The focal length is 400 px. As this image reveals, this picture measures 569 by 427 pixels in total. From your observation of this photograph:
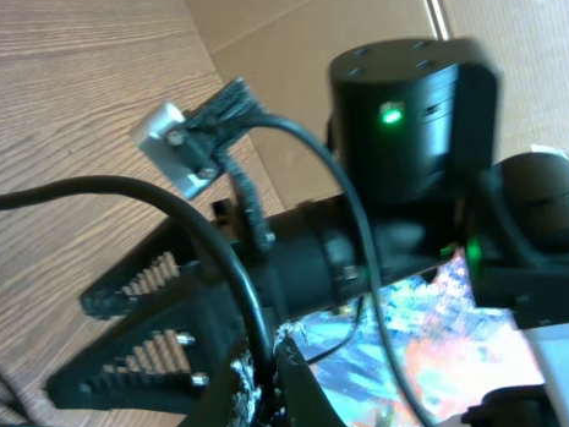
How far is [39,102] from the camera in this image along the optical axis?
45.6 cm

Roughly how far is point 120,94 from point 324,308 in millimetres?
512

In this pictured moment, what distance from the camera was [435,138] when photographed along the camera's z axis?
175 mm

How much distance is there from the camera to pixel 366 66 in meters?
0.176

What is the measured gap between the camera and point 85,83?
0.524 m

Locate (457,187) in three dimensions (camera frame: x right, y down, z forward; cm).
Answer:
(8.3, -1.2, 19.4)

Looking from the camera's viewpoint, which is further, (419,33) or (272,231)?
(419,33)

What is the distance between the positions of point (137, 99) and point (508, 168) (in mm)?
547

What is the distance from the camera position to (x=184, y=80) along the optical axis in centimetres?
73.9

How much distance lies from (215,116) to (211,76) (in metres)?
0.724

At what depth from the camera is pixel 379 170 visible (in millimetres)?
183

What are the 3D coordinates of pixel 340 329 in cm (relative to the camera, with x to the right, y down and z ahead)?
(15.6, 32.4, 111.6)

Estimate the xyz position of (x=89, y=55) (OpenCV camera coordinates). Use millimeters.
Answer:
(-275, -223, 547)

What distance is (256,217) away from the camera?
0.600 ft

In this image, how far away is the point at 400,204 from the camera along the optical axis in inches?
7.84

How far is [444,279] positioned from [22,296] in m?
0.859

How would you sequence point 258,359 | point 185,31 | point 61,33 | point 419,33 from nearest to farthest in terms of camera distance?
point 258,359 → point 61,33 → point 419,33 → point 185,31

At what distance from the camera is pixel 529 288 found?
18.2 cm

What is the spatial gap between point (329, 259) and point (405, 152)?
0.198 feet

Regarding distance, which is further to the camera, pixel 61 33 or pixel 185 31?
pixel 185 31

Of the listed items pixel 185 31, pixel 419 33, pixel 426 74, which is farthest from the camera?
pixel 185 31

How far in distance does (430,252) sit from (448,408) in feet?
3.624

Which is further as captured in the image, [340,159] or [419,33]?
[419,33]
